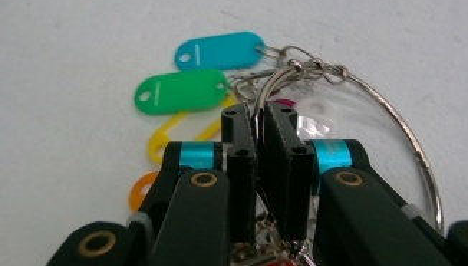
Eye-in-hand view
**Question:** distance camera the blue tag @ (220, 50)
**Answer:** Roughly 16.4cm

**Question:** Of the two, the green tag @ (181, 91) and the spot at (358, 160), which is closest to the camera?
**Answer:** The spot at (358, 160)

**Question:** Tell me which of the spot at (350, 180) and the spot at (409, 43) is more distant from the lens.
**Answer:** The spot at (409, 43)

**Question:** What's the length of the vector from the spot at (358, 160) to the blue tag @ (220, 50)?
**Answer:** Roughly 10.4cm

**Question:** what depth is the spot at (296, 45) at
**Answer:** Roughly 16.5cm

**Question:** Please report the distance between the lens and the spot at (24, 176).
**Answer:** Roughly 14.0cm

